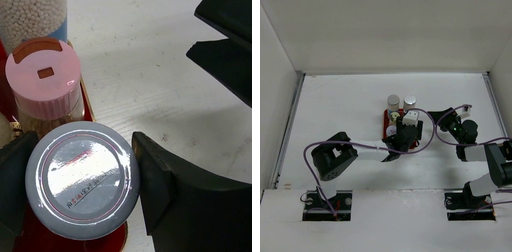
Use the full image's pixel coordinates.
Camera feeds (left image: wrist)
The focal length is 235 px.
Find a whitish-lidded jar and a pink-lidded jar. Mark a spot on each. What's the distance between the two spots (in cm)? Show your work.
Whitish-lidded jar: at (82, 180), depth ≈ 12.0 cm
Pink-lidded jar: at (43, 77), depth ≈ 14.4 cm
Gap in the image plane ≈ 6.1 cm
Depth gap = 14.4 - 12.0 = 2.4 cm
Straight-line distance = √(gap in the image plane² + depth gap²) = √(6.1² + 2.4²) = 6.6 cm
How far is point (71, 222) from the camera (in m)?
0.111
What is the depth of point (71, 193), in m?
0.117
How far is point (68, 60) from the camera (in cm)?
15.1
